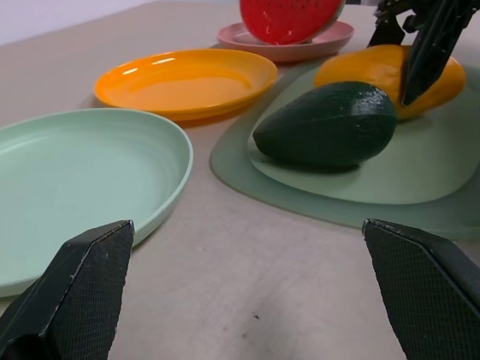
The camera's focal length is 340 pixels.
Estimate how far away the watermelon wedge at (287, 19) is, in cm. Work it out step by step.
True span ≈ 12.7 cm
Edges: (243, 19), (336, 19)
Span in pixels = 336 - 243 = 93 px
Depth = focal length × true span / span in pixels = 340 × 12.7 / 93 = 46.4 cm
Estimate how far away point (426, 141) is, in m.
0.242
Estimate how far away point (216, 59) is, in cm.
41.2
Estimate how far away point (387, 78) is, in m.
0.241
